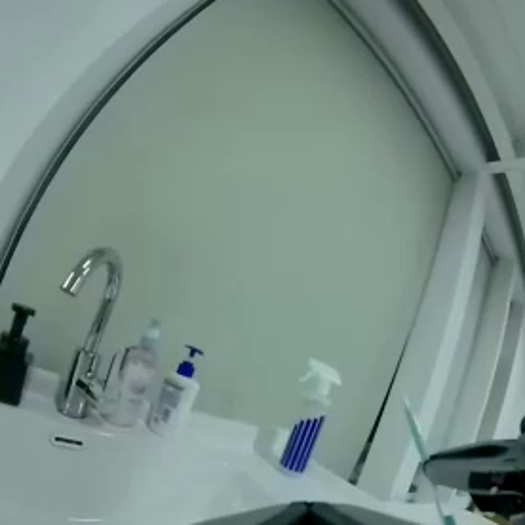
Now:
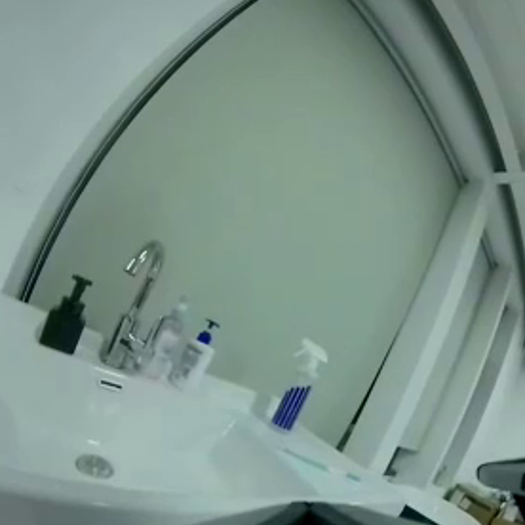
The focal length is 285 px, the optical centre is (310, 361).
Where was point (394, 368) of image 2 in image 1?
[407, 379]
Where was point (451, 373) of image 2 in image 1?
[464, 377]
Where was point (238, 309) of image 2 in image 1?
[229, 330]
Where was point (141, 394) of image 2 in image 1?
[112, 448]
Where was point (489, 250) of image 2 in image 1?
[489, 243]
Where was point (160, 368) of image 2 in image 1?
[134, 412]
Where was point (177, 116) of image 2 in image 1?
[142, 117]
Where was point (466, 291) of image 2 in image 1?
[473, 290]
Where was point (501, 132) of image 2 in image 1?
[491, 119]
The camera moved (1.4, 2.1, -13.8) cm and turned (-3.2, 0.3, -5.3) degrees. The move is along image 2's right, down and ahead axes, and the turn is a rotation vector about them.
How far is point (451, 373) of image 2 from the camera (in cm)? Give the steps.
Match in image 1: (464, 377)
Lens distortion: too large to triangulate
Depth by eye: about 232.5 cm
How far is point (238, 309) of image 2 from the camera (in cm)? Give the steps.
Match in image 1: (229, 330)
Lens distortion: small
Without the rotation = (229, 330) rotated by (3.2, -0.3, 5.3) degrees = (231, 306)
Shift in x = 231 - 238 = -7 px, too small to triangulate
Depth by eye: about 95.8 cm
